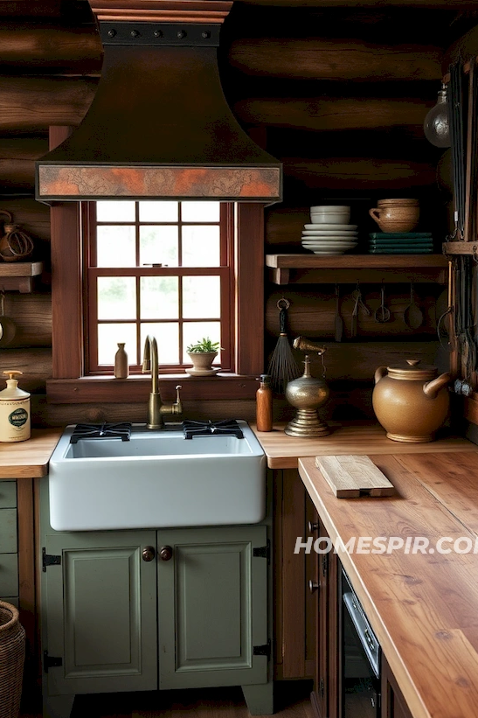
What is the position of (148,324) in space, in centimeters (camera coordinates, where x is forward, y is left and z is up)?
(415, 44, 16)

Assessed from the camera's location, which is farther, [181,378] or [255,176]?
[181,378]

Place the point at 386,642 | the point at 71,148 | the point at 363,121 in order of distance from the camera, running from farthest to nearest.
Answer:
1. the point at 363,121
2. the point at 71,148
3. the point at 386,642

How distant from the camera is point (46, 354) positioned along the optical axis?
13.0ft

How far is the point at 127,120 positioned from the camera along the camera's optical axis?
342 centimetres

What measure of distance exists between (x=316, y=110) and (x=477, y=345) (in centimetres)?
134

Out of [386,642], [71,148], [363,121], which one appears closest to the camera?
[386,642]

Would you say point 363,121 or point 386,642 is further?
point 363,121

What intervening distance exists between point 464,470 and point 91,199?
1.73 metres

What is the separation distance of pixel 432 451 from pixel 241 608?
3.27 ft

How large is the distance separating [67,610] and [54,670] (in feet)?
0.79

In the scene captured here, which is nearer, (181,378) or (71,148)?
(71,148)

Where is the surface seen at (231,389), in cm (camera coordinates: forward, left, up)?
(400, 4, -14)

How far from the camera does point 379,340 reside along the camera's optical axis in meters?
4.09

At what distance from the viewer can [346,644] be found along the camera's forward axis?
2652 mm

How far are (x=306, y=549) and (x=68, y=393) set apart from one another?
1.27 m

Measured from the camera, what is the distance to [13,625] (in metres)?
3.21

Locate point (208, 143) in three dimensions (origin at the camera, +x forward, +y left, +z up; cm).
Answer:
(338, 12, 84)

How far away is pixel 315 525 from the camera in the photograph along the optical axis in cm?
314

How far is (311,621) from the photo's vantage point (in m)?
3.58

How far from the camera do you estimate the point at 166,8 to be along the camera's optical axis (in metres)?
3.52

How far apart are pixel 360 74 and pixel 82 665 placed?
9.17 ft

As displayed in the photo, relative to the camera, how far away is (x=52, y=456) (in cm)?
341
